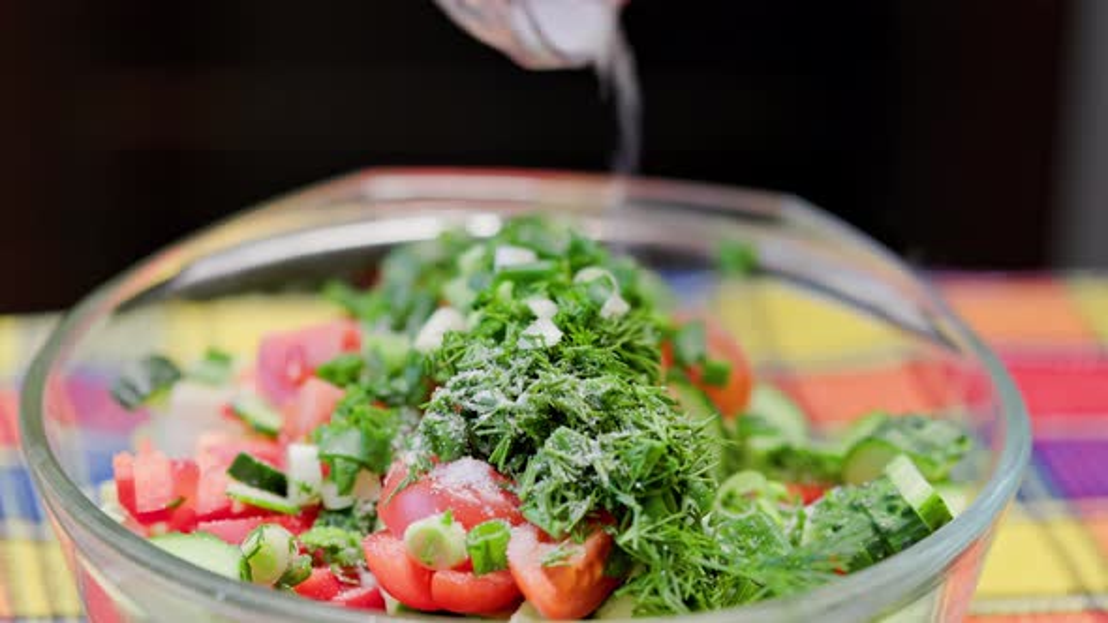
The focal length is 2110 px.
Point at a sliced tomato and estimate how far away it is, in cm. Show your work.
Position in the image: (449, 494)
Edges: (382, 498), (513, 494)
Size in pixels = √((513 - 382)² + (498 - 494)²) = 131 px
Actual size ≈ 3.3 cm
Distance from the camera = focal length × actual size / size in pixels = 2110 × 3.3 / 131 = 53.2 cm
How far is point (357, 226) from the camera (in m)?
0.770
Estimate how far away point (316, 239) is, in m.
0.762
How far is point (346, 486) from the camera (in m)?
0.576
